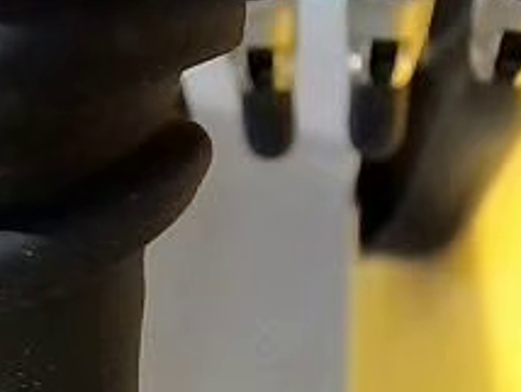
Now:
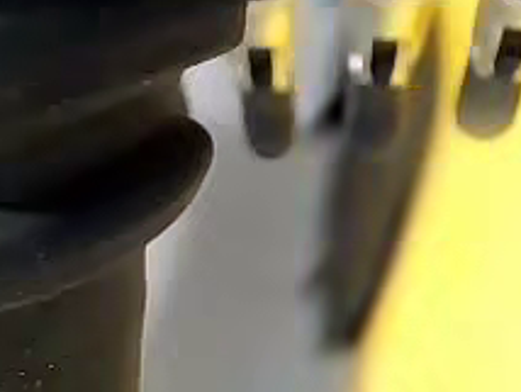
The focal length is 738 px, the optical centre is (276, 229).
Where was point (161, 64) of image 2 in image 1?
on the gripper
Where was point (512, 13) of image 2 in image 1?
on the gripper
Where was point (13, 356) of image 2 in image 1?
on the gripper
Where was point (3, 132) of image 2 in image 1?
on the gripper
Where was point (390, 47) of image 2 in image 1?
on the gripper
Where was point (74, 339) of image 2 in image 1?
on the gripper
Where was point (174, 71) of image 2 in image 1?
on the gripper
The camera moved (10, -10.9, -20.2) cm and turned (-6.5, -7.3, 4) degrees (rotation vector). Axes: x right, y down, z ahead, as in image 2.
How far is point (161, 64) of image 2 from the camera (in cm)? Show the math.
Match in image 1: it moves with the camera, so can't triangulate
Depth ≈ 6.6 cm
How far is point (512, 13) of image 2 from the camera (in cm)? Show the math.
Match in image 1: it moves with the camera, so can't triangulate
Depth ≈ 13.6 cm
